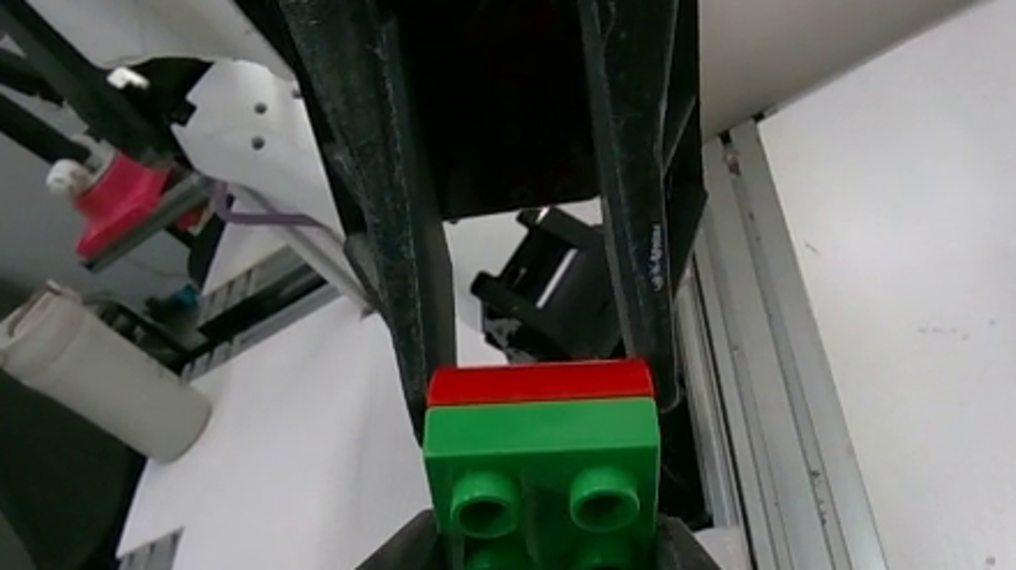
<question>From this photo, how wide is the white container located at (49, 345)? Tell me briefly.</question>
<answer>7.8 centimetres</answer>
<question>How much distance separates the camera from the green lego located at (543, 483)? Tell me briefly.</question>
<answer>12.3 centimetres or so.</answer>
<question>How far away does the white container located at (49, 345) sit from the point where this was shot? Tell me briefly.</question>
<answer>76.8 centimetres.</answer>
